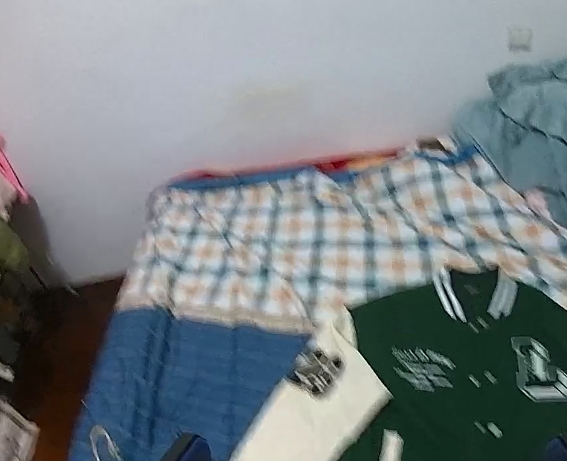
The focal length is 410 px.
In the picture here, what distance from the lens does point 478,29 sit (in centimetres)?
102.7

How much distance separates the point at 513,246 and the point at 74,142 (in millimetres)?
1523

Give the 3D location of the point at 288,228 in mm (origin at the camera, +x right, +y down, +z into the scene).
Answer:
(12, -6, 1124)

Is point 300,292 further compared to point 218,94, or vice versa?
point 218,94

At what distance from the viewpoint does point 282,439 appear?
66.9 cm

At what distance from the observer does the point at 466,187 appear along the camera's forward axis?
3.245 feet

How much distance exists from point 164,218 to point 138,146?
14.00 inches

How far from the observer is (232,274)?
104.2cm

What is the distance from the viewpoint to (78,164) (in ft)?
4.838

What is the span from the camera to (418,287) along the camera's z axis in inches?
33.60

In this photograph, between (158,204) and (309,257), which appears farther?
(158,204)

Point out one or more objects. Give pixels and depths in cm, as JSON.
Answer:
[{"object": "green varsity jacket", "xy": [458, 430], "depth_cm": 58.7}, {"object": "blue striped bed cover", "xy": [213, 396], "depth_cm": 78.5}]

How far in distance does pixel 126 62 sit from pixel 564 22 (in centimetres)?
138.7

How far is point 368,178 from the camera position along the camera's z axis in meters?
1.180

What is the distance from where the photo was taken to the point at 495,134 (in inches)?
40.10

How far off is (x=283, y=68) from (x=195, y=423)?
3.333 feet

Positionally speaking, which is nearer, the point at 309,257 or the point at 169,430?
the point at 169,430

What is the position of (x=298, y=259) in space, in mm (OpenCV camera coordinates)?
(37, 73, 1026)
